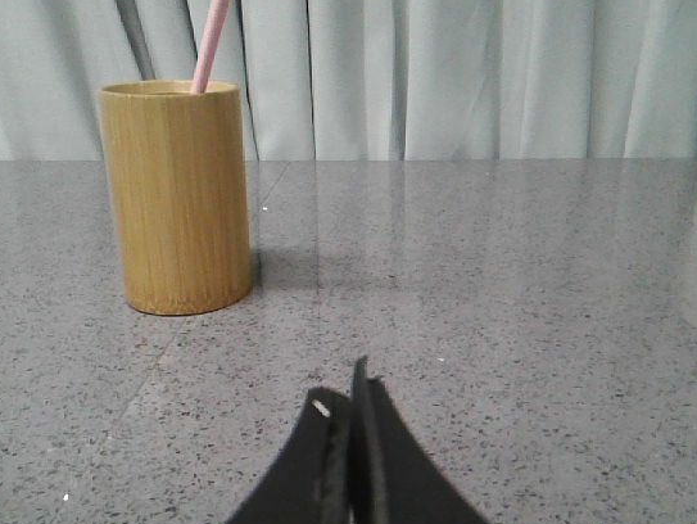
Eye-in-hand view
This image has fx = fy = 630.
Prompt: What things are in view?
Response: A cup with a pink stick, a speckled gray surface, a pale curtain, a dark gripper and part of a whitish object at the right edge.

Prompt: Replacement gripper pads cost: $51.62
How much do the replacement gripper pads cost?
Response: $51.62

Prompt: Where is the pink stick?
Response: The pink stick is in the tan cup.

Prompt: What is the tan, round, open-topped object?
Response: A bamboo cup

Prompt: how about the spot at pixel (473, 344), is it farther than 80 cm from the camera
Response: No.

